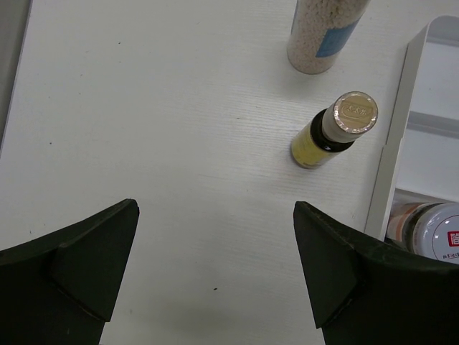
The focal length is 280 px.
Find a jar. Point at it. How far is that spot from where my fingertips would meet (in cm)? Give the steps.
Where the fingertips would meet: at (213, 207), depth ≈ 14.9 cm
Jar: at (324, 24), depth ≈ 23.6 cm
Forward = object depth - fingertip depth = 23.6 - 14.9 = 8.7 cm
Right of the fingertips ≈ 9.0 cm
Down from the fingertips ≈ -14.4 cm
Total distance = √(forward² + right² + down²) = √(8.7² + 9.0² + (-14.4)²) = 19.1 cm
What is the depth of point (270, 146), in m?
0.329
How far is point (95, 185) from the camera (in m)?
0.349
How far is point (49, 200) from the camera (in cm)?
35.5
